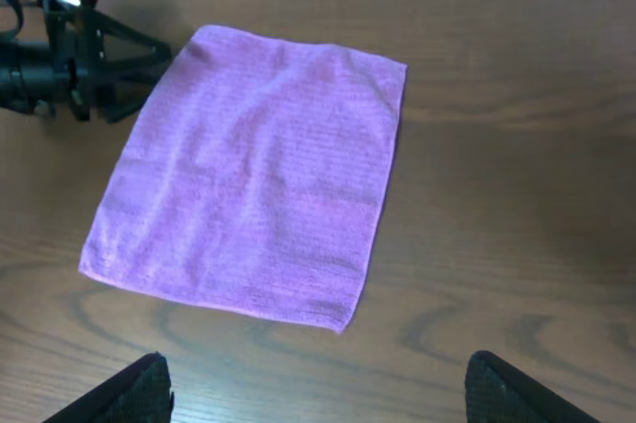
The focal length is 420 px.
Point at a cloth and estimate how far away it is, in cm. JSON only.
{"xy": [233, 228], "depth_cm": 41.6}
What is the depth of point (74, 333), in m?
0.410
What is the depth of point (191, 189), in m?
0.433
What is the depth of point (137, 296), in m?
0.412
